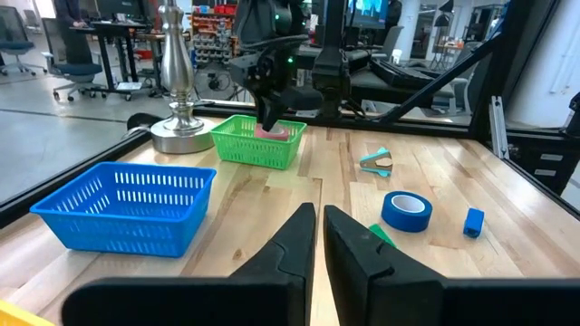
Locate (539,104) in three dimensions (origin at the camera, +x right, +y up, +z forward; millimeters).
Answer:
(3032, 765, 3557)

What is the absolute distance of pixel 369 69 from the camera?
1.52 metres

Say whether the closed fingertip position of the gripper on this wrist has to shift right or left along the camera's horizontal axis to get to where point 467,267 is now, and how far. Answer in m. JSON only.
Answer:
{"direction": "right", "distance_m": 0.179}

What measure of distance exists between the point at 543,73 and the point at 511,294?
15.637ft

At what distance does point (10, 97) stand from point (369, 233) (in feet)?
16.02

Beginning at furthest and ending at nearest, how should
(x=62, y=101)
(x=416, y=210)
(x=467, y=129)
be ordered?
(x=62, y=101) > (x=467, y=129) > (x=416, y=210)

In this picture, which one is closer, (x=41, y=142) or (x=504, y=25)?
(x=504, y=25)

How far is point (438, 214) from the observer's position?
41.4cm

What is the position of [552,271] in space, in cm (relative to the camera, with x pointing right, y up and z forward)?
(28.6, -11.5, 32.0)

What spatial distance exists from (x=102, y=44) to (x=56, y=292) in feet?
12.81

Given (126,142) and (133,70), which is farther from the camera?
(133,70)

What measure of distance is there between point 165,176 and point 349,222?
0.34 meters

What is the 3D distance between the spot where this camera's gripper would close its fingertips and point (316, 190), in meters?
0.34

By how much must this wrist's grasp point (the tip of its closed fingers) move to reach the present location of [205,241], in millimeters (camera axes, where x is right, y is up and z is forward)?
(-110, -67, 227)

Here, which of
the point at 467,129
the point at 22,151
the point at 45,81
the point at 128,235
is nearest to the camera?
the point at 128,235

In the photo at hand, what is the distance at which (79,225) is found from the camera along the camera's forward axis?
282 millimetres

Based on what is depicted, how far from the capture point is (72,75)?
3224mm

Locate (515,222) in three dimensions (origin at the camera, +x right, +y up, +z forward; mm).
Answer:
(315, -79, 411)

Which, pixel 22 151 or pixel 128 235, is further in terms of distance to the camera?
pixel 22 151

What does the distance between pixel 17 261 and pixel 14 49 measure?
4536 mm

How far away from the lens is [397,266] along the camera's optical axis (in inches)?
2.44

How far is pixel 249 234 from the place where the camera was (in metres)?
0.35

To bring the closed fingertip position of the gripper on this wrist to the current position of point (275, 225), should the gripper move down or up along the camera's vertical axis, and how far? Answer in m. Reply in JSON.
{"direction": "down", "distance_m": 0.054}

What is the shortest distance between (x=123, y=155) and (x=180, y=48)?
0.729 feet

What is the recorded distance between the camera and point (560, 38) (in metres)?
3.35

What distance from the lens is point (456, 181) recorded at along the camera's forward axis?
0.52 metres

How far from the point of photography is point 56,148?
229.5cm
